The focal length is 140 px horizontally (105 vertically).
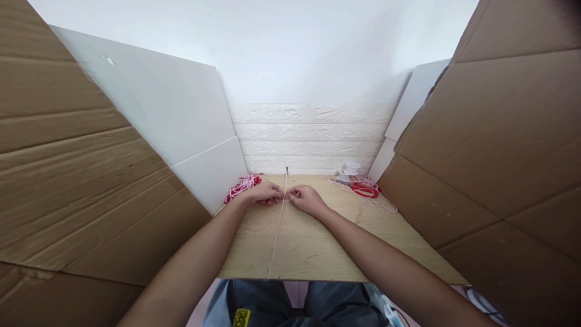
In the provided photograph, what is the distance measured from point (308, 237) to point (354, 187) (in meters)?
0.28

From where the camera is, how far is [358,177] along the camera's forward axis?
1.844 feet

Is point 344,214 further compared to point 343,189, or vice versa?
point 343,189

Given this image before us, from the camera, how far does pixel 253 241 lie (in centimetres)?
33.1

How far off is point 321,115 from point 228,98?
0.27 meters

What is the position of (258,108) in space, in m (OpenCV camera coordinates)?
(-0.101, -0.211, 0.414)

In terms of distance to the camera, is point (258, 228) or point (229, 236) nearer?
point (229, 236)

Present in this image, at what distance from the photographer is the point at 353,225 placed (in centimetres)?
31.6

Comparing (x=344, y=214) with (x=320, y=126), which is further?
(x=320, y=126)

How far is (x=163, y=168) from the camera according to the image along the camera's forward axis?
9.64 inches

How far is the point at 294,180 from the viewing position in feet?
1.82

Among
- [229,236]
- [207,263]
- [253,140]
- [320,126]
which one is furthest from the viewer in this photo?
[253,140]

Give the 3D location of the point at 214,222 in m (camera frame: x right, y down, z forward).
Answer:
(-0.169, 0.167, 0.306)

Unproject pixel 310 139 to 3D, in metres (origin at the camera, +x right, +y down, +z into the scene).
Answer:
(0.056, -0.108, 0.480)

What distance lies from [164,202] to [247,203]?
0.16 meters

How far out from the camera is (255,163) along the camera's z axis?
56.6cm

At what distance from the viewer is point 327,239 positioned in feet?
1.10

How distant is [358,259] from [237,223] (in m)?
0.27

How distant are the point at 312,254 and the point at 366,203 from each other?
0.25 meters

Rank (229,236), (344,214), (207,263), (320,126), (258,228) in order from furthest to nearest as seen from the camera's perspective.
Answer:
(320,126)
(344,214)
(258,228)
(229,236)
(207,263)

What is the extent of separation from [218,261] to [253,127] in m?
0.44

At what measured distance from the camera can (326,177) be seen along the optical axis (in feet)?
1.88

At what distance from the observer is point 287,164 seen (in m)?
0.56
